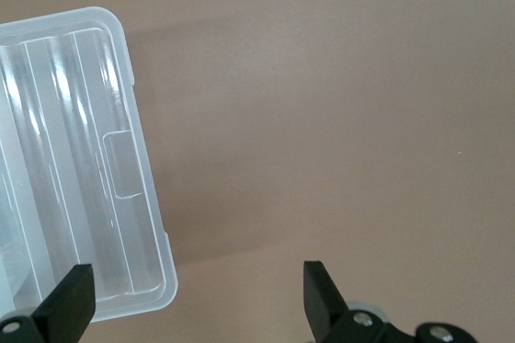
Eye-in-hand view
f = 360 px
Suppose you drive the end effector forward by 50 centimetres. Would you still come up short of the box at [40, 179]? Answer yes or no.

no

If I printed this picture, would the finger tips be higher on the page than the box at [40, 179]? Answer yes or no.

No.

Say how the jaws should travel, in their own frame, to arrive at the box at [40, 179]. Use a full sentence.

You'd move 0.23 metres to the left, 0.03 metres down and 0.31 metres forward.

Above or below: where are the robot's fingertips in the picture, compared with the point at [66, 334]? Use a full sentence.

In the picture, the robot's fingertips are above the point at [66, 334].

